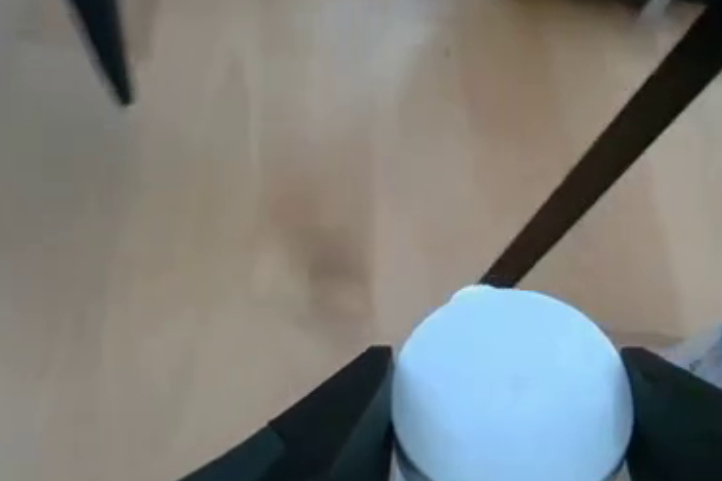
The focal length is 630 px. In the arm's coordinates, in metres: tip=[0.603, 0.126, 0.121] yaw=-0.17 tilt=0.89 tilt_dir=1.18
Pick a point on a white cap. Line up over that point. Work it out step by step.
White cap: pixel (511, 389)
Going straight down, the gripper lands at: (499, 388)
Gap right in the picture ≈ -0.001 m
Gap up in the picture ≈ -0.003 m
Picture right, in the arm's axes = (cos(yaw), sin(yaw)) = (cos(-0.17), sin(-0.17)) = (0.986, -0.169)
Picture up, in the arm's axes = (-sin(yaw), cos(yaw)) = (0.169, 0.986)
Move = gap right × picture right + gap up × picture up = -0.001 × (0.986, -0.169) + (-0.003) × (0.169, 0.986) = (-0.001, -0.003) m
Goal = tip + move = (0.603, 0.126) + (-0.001, -0.003) = (0.602, 0.123) m
Length of the move = √((-0.001)² + (-0.003)²) = 0.003 m
Lined up already (within 0.02 m)? 0.003 < 0.02, so yes
